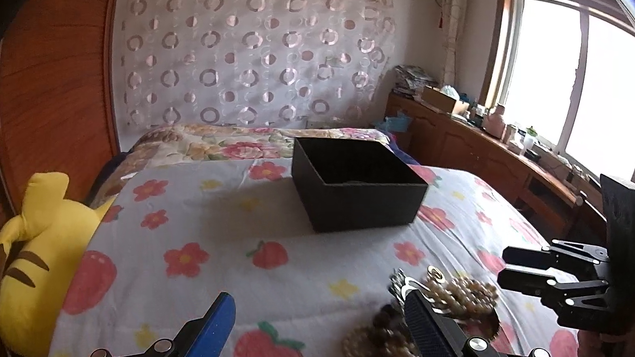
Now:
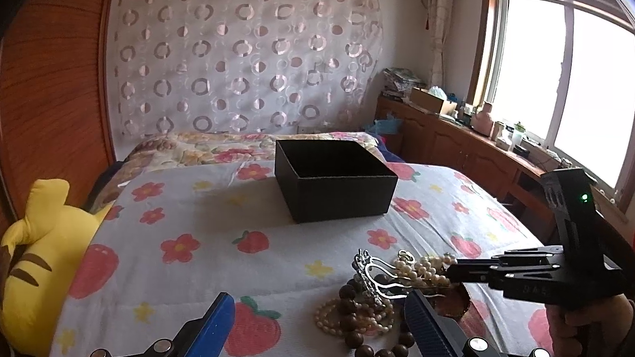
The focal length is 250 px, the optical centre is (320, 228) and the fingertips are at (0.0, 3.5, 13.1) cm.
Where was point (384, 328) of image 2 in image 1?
out of view
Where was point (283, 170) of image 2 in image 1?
[301, 171]
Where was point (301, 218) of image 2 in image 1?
[322, 228]
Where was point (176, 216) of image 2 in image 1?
[181, 221]
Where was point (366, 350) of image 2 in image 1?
out of view
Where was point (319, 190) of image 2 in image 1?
[345, 198]
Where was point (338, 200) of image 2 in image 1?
[364, 209]
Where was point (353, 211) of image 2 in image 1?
[379, 220]
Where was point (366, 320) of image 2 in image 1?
[399, 351]
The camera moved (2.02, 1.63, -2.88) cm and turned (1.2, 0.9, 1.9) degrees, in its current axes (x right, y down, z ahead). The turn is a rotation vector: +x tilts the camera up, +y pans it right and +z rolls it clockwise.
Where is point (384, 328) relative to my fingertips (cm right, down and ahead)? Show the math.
In image 1: out of view, so can't triangulate
Depth by eye: about 17.9 cm
Right of the camera: about 4.9 cm
Down from the camera: about 7.8 cm
Offset = (right, down, depth) - fingertips = (4.9, 7.8, 17.9) - (0.0, 3.5, 13.1) = (4.9, 4.3, 4.8) cm
Between the fingers? no
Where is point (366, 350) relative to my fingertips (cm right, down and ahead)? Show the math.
In image 1: out of view, so can't triangulate
Depth by eye: about 15.7 cm
Right of the camera: about 3.2 cm
Down from the camera: about 8.5 cm
Offset = (right, down, depth) - fingertips = (3.2, 8.5, 15.7) - (0.0, 3.5, 13.1) = (3.2, 5.0, 2.6) cm
Between the fingers? no
